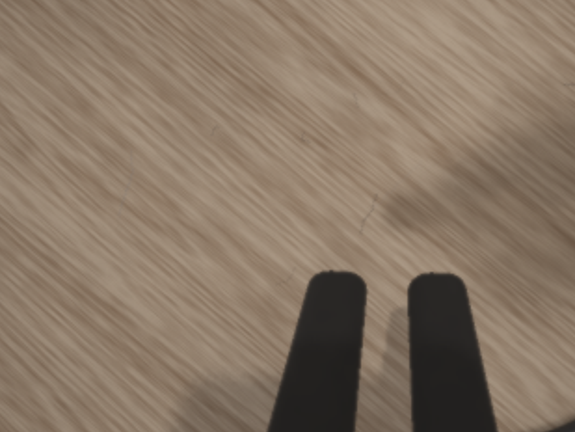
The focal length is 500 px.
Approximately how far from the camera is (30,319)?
17.3 centimetres

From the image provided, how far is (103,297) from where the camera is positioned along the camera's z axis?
16.7 cm

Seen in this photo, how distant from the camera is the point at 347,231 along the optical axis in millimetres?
147

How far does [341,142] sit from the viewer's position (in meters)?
0.145

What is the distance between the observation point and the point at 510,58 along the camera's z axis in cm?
13.0

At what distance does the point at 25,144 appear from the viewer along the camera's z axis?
0.170 metres

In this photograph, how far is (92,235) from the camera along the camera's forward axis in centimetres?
16.6
